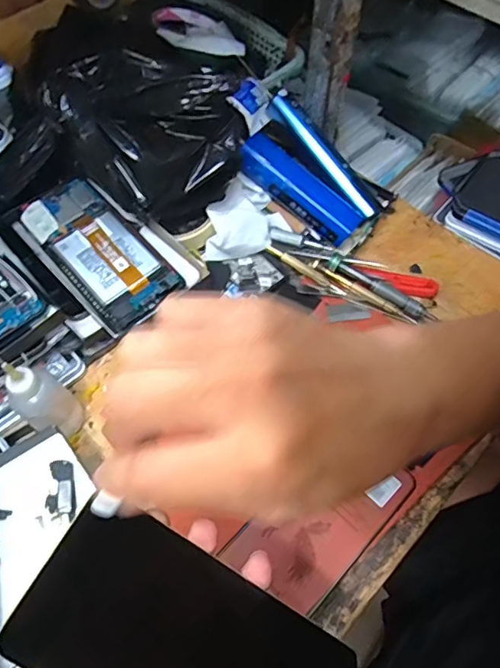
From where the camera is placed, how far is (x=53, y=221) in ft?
1.488

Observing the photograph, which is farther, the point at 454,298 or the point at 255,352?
the point at 454,298

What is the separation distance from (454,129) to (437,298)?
0.338 meters

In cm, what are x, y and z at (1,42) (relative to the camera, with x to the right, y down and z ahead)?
(-23.8, -28.0, 49.4)

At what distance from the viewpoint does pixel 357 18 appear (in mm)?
432

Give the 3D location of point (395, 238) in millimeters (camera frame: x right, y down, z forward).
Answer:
(143, -94, 513)

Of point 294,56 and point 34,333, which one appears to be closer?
point 34,333

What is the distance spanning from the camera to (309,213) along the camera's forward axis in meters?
0.485

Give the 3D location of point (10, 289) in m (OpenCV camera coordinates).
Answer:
(-0.190, -0.035, 0.410)

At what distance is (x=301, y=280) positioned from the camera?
0.483m

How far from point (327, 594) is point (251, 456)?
0.769ft

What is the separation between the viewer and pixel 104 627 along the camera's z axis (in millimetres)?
387

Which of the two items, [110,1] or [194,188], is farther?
[110,1]

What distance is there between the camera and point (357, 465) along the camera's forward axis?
0.196 metres

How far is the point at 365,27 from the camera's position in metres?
0.778

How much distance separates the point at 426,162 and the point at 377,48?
208 mm

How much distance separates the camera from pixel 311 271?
0.479 meters

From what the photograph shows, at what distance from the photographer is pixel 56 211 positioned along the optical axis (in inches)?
18.05

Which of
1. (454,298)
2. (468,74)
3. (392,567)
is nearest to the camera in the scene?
(392,567)

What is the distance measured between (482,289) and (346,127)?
1.083 ft

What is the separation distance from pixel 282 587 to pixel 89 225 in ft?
1.074

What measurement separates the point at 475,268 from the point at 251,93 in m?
0.274

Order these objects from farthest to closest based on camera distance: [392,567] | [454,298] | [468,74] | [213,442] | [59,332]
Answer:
1. [468,74]
2. [454,298]
3. [59,332]
4. [392,567]
5. [213,442]
